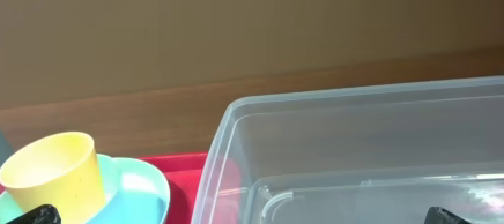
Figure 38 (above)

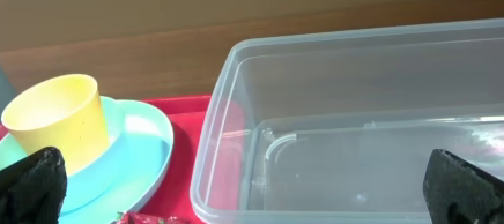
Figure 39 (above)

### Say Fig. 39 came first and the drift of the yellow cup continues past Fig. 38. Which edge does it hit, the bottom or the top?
The bottom.

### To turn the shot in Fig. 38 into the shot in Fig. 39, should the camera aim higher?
No.

